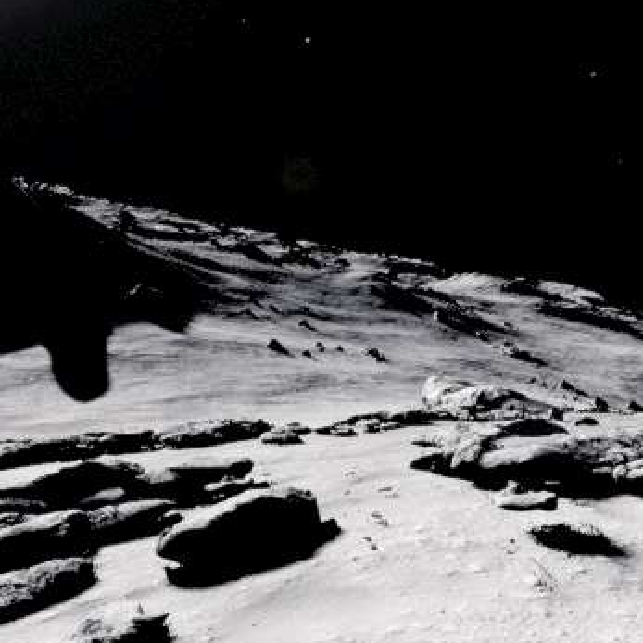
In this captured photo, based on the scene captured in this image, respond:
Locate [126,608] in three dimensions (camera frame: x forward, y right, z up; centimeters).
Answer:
(347, -101, -155)

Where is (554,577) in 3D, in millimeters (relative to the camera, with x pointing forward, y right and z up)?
(3502, 1424, -1548)

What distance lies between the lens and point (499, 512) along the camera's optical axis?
5.20 meters

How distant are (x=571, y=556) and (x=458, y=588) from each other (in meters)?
1.02

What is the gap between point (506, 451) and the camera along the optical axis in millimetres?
6443

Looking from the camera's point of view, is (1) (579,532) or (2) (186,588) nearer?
(2) (186,588)

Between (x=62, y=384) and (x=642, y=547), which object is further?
(x=62, y=384)

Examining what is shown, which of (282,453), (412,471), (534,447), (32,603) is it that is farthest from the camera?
(282,453)

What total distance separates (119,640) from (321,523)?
254 centimetres

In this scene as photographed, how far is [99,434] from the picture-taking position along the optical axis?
1671 cm

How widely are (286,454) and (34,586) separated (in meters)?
6.93

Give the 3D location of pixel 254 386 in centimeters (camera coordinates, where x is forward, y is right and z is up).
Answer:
(4931, -495, -527)

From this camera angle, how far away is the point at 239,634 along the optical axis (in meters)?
3.17

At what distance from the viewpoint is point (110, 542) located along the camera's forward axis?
19.6 feet

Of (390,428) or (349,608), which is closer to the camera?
(349,608)

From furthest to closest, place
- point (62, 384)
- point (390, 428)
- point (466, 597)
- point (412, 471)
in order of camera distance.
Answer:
point (62, 384)
point (390, 428)
point (412, 471)
point (466, 597)

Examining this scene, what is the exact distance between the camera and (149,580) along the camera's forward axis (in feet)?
14.8

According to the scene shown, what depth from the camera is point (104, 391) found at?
4517cm

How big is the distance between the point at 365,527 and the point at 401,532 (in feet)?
1.48

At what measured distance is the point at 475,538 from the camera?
4.40 metres

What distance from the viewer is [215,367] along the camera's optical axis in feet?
180

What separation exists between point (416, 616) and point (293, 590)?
0.95 metres

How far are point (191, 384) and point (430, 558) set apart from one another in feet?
150
